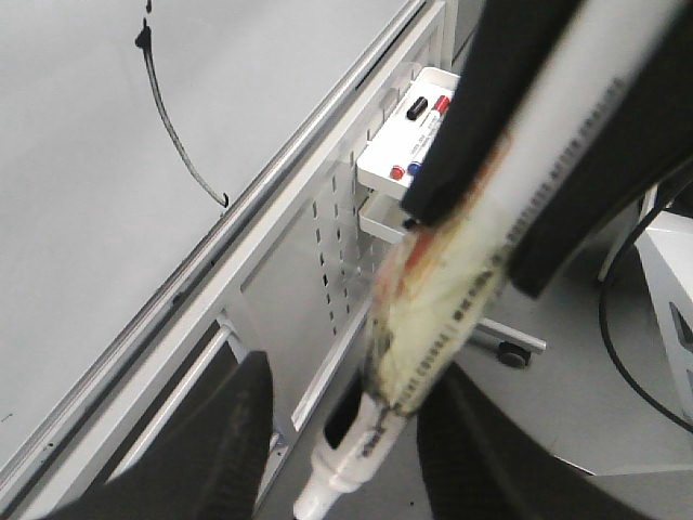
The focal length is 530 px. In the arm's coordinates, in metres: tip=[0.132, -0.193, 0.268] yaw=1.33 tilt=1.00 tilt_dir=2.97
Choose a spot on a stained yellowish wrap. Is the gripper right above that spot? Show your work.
Stained yellowish wrap: at (443, 304)
Spot straight below the gripper: (345, 390)
Offset right in the image: about 0.019 m
Offset up in the image: about 0.004 m
Image right, in the arm's axes = (cos(yaw), sin(yaw)) = (cos(1.33), sin(1.33)) = (0.238, 0.971)
Image up, in the arm's axes = (-sin(yaw), cos(yaw)) = (-0.971, 0.238)
Move = offset right * image right + offset up * image up = 0.019 * (0.238, 0.971) + 0.004 * (-0.971, 0.238) = (0.001, 0.019) m
Goal = tip + move = (0.132, -0.193) + (0.001, 0.019) = (0.133, -0.174) m
Length of the move = sqrt(0.001^2 + 0.019^2) = 0.019 m
Lined up (within 0.02 m)? 0.019 < 0.02, so yes
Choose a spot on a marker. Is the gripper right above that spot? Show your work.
Marker: at (347, 454)
Spot straight below the gripper: (345, 390)
Offset right in the image: about 0.000 m
Offset up in the image: about -0.013 m
Image right, in the arm's axes = (cos(yaw), sin(yaw)) = (cos(1.33), sin(1.33)) = (0.238, 0.971)
Image up, in the arm's axes = (-sin(yaw), cos(yaw)) = (-0.971, 0.238)
Move = offset right * image right + offset up * image up = 0.000 * (0.238, 0.971) + (-0.013) * (-0.971, 0.238) = (0.013, -0.003) m
Goal = tip + move = (0.132, -0.193) + (0.013, -0.003) = (0.145, -0.196) m
Length of the move = sqrt(0.013^2 + (-0.003)^2) = 0.013 m
Lined up (within 0.02 m)? 0.013 < 0.02, so yes
